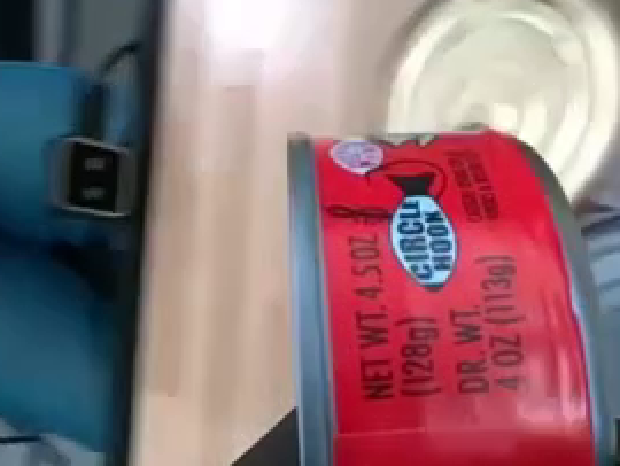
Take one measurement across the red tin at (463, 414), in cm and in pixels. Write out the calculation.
Actual size ≈ 3.2 cm
Edges: (300, 425), (597, 405)
Size in the image = √((597 - 300)² + (425 - 405)²) = 298 px
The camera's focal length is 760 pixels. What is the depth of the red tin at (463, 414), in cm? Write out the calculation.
Distance from the camera = focal length × actual size / size in the image = 760 × 3.2 / 298 = 8.2 cm
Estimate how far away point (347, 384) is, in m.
0.078
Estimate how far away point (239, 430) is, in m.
0.405
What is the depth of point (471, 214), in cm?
8.8
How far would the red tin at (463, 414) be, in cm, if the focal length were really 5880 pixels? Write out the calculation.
Distance from the camera = focal length × actual size / size in the image = 5880 × 3.2 / 298 = 63.1 cm
